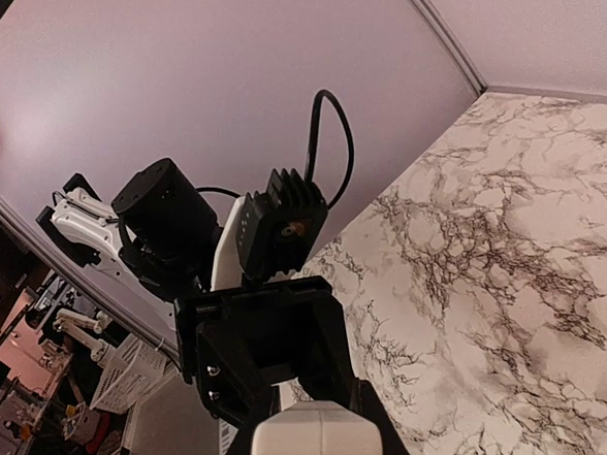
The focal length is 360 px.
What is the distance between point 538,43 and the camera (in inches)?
18.47

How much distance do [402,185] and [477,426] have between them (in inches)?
19.72

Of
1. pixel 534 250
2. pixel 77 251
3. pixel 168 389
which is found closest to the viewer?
pixel 534 250

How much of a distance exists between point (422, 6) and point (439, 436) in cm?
80.1

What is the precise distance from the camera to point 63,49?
1.849 ft

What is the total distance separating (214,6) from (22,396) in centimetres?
334.4

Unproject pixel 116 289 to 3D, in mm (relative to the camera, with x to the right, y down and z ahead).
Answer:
(-453, 152, 773)

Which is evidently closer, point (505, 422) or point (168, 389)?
point (505, 422)

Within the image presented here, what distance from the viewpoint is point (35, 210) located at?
66.6 centimetres

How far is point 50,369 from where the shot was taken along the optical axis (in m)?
3.082

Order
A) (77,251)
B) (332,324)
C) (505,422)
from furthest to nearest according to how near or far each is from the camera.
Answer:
1. (77,251)
2. (505,422)
3. (332,324)

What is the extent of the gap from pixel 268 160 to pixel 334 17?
33.8cm

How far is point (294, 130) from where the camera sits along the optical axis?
2.355ft

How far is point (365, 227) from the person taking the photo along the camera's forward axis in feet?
2.233

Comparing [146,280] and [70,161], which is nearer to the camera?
[146,280]

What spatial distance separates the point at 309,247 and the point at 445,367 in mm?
268

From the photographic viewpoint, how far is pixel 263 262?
182mm

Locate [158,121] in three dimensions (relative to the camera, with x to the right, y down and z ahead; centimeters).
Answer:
(-29.6, -21.5, 66.2)

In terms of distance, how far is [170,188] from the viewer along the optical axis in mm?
226

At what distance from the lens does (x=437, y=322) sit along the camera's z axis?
1.323 ft

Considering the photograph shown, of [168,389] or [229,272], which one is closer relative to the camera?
[229,272]

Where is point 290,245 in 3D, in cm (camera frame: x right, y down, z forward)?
(-0.6, 0.9, 17.6)

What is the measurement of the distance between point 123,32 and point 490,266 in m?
0.764
